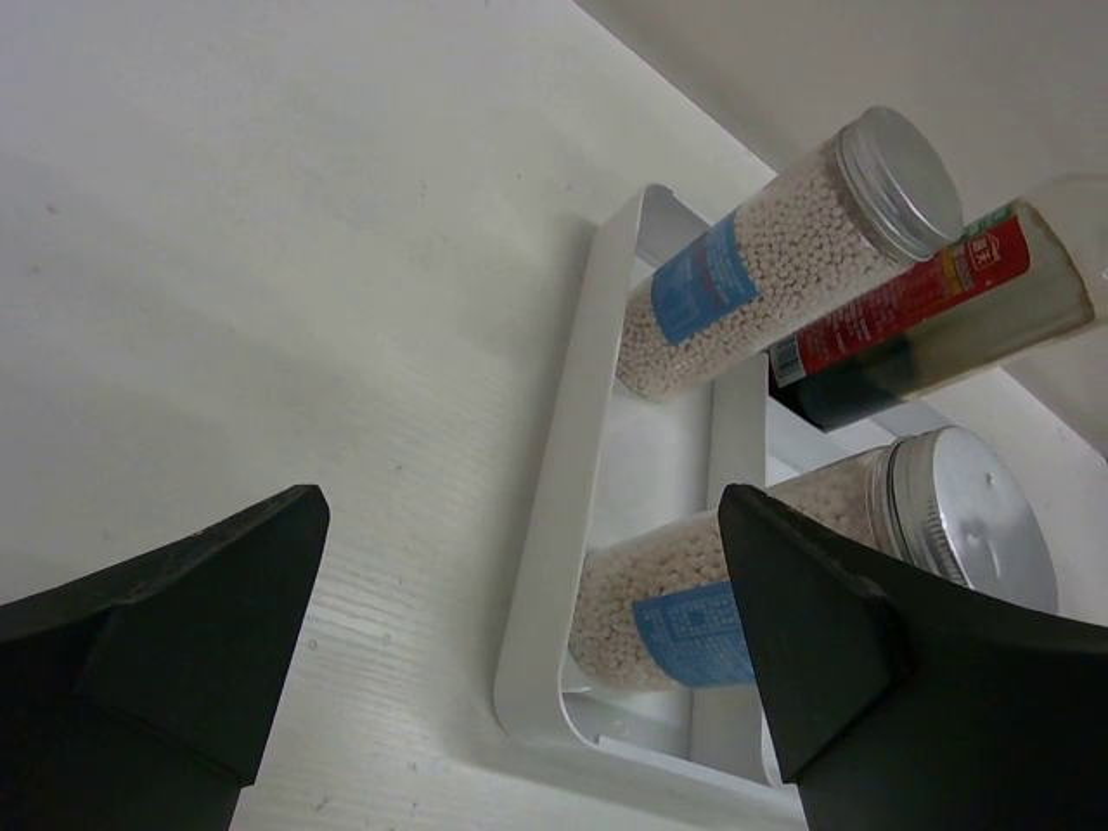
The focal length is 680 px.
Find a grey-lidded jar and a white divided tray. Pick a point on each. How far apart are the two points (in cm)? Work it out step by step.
Grey-lidded jar: at (868, 206), depth ≈ 23.0 cm
White divided tray: at (632, 466), depth ≈ 32.1 cm
Difference across the image ≈ 11.7 cm
Depth difference = 32.1 − 23.0 = 9.1 cm
Distance = √(difference across the image² + depth difference²) = √(11.7² + 9.1²) = 14.8 cm
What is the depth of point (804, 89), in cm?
51.6
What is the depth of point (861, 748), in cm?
8.2
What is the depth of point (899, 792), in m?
0.074
